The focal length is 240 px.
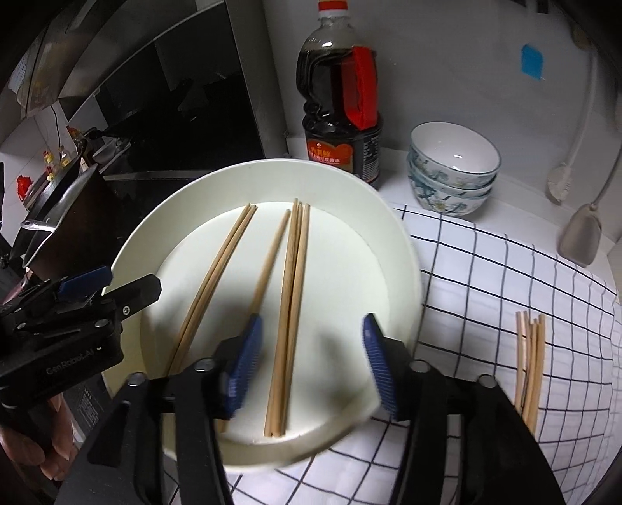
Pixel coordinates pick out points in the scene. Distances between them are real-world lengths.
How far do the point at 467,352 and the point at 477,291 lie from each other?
72 mm

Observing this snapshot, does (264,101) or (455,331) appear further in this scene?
(264,101)

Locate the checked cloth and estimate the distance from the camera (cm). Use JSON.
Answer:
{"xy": [486, 280], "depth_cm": 21.8}

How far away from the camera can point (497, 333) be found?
18.7cm

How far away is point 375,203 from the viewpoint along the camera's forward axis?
0.650 ft

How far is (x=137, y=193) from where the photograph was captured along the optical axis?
440 millimetres

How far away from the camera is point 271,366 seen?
0.590ft

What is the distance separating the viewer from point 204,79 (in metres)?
0.24

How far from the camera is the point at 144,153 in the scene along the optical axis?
0.42 metres

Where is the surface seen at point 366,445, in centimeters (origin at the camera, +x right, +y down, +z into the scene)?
(4.5, 14.9, 15.3)

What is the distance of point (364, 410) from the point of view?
11.0 centimetres

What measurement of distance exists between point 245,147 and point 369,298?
0.29 meters

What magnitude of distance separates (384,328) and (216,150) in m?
0.37

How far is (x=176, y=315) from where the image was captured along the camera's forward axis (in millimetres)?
215

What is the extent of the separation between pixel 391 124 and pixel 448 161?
0.11 meters

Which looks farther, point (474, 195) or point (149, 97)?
point (149, 97)

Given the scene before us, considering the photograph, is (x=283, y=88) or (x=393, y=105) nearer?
(x=393, y=105)

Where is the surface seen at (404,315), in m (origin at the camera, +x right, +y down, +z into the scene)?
(0.062, 0.034, 0.151)
